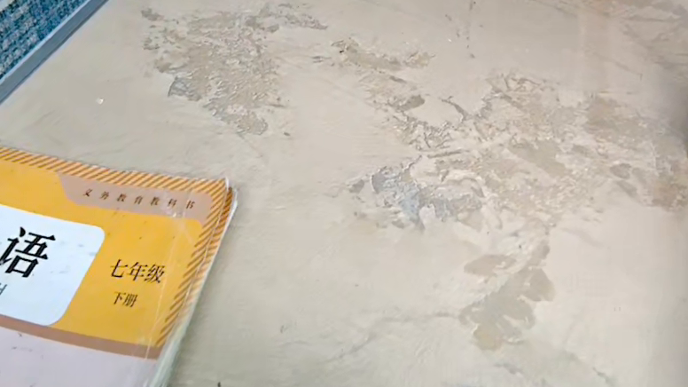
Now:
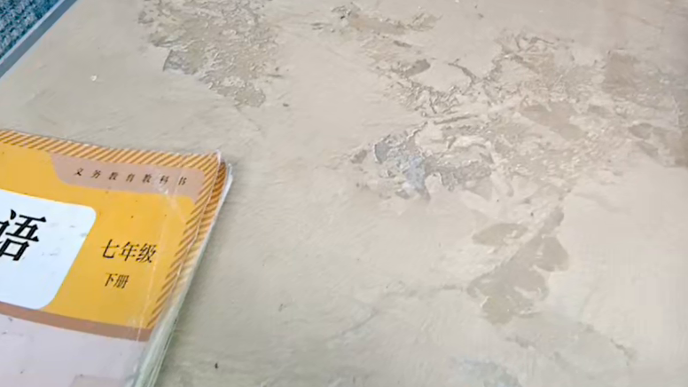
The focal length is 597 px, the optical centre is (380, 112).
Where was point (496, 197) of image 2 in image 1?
[486, 229]
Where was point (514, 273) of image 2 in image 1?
[503, 302]
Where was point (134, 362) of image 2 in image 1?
[143, 379]
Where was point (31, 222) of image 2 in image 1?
[40, 240]
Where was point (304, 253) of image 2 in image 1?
[304, 277]
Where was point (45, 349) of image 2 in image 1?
[54, 364]
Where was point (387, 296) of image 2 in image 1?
[384, 321]
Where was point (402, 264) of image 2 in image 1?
[398, 291]
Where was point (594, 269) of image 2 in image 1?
[578, 300]
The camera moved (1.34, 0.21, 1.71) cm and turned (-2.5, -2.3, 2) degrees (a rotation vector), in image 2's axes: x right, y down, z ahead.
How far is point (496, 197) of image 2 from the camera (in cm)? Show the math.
Same point in image 1: (486, 229)
Lens distortion: small, but non-square pixels can throw off triangulation
Estimated depth ≈ 31.6 cm
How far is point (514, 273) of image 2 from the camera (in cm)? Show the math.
Same point in image 1: (503, 302)
Lens distortion: small, but non-square pixels can throw off triangulation
Estimated depth ≈ 28.9 cm
